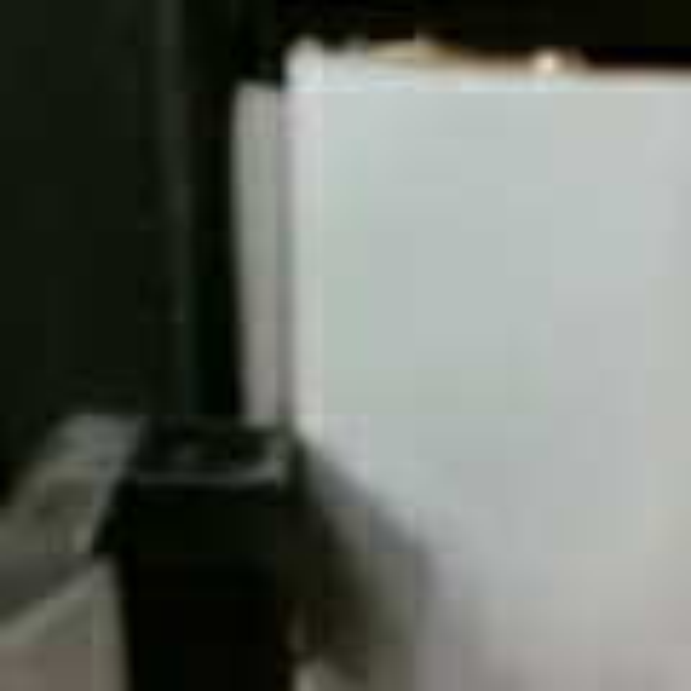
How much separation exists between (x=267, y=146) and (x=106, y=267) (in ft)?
0.087

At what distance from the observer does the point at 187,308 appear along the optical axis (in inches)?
2.33

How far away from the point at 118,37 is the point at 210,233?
15 millimetres

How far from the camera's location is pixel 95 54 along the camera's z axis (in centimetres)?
6.4

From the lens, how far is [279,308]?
0.055m

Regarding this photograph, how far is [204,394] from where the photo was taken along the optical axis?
0.202 ft

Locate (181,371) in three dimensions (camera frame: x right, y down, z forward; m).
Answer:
(-0.014, 0.000, 0.062)

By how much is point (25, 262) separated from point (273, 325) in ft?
0.229

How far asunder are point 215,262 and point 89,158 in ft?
0.071

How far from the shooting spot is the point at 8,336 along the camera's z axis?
0.460 ft

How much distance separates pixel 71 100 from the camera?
7.4 centimetres

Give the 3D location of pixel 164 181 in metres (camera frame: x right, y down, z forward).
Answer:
(-0.014, -0.013, 0.057)

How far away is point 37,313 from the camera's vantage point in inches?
4.42

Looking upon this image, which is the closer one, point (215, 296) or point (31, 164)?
point (215, 296)

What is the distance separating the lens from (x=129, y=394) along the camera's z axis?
73mm

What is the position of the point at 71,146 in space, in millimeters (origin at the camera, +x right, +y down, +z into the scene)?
(-26, -20, 77)

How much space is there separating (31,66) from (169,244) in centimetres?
4.1

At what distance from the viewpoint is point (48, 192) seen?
9.1cm

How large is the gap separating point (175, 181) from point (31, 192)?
5.2 cm

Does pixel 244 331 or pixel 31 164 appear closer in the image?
pixel 244 331

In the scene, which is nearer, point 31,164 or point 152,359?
point 152,359
